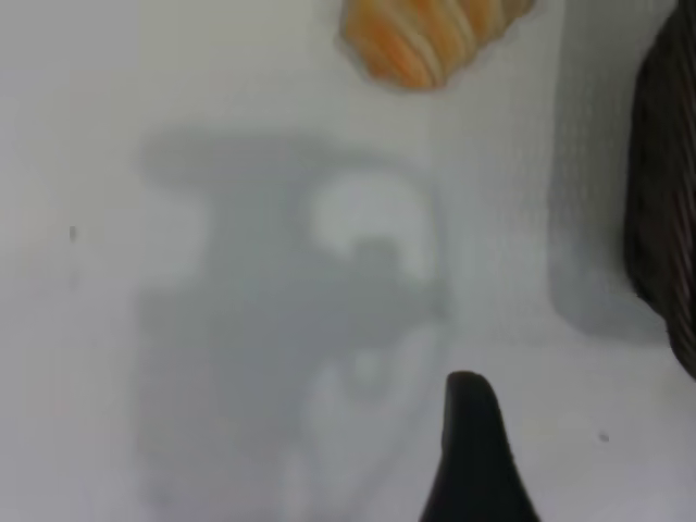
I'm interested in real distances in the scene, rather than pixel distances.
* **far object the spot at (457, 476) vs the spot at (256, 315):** the spot at (256, 315)
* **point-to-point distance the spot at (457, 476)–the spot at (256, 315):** 26 cm
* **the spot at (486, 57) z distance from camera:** 34 cm
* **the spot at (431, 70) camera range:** 31 cm
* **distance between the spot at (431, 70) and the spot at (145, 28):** 14 cm
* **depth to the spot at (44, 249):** 33 cm
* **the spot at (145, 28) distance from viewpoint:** 32 cm
